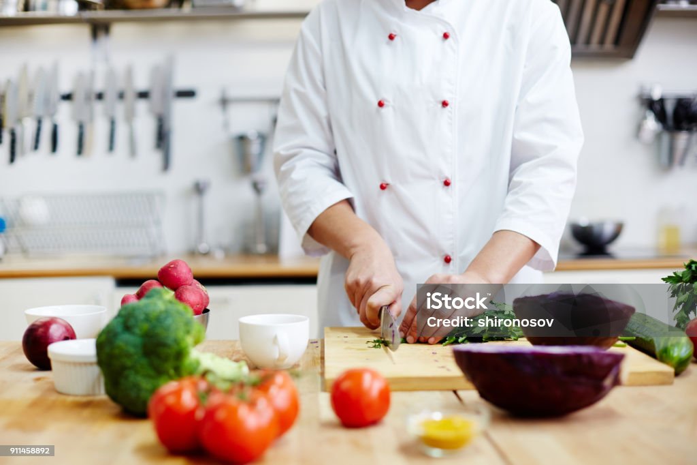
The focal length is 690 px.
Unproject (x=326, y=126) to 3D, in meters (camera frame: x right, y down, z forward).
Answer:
(-0.05, -0.23, 1.50)

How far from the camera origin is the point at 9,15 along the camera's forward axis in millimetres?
2775

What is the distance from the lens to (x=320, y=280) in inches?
61.4

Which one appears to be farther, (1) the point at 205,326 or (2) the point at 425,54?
(2) the point at 425,54

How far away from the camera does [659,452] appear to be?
27.1 inches

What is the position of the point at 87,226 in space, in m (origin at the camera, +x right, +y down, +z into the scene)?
(-1.07, -0.02, 2.85)

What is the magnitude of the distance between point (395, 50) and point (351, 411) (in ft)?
3.00

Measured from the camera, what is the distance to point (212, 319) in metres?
2.37

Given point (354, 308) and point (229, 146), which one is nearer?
point (354, 308)

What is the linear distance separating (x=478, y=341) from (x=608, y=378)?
14.8 inches

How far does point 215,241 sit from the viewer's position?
2949 mm

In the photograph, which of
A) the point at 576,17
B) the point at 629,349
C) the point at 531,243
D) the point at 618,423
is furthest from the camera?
the point at 576,17

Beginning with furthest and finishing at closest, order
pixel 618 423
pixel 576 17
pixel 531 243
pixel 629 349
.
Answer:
pixel 576 17
pixel 531 243
pixel 629 349
pixel 618 423

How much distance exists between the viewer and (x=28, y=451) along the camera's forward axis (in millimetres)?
719

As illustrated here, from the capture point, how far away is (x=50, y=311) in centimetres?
112

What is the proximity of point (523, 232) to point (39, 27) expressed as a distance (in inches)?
97.1

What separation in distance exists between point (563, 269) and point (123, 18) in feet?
6.38

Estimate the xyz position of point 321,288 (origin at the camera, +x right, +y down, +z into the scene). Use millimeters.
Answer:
(-60, 125, 1549)

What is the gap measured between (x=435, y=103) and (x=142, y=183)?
1.85 m

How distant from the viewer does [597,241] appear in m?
2.71

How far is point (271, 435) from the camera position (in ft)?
2.18

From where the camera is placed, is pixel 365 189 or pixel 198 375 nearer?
pixel 198 375

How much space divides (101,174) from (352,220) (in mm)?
1904
